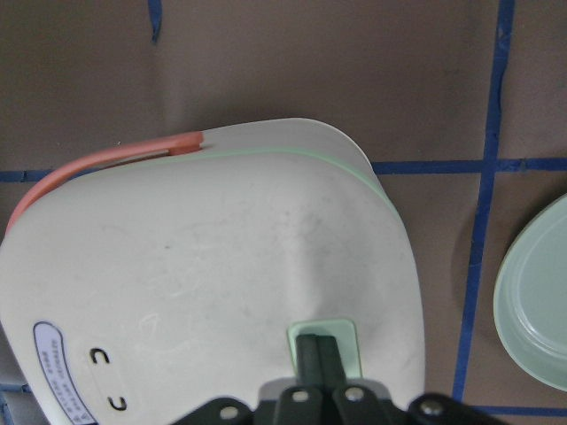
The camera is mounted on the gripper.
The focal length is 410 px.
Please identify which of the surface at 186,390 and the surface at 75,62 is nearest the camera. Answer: The surface at 186,390
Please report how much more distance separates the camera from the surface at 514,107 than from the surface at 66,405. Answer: ~10.7 centimeters
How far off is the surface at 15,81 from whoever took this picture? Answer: ~32.2 centimeters
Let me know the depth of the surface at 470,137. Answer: ~30.3 centimeters
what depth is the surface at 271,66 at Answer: ~30.0 centimeters
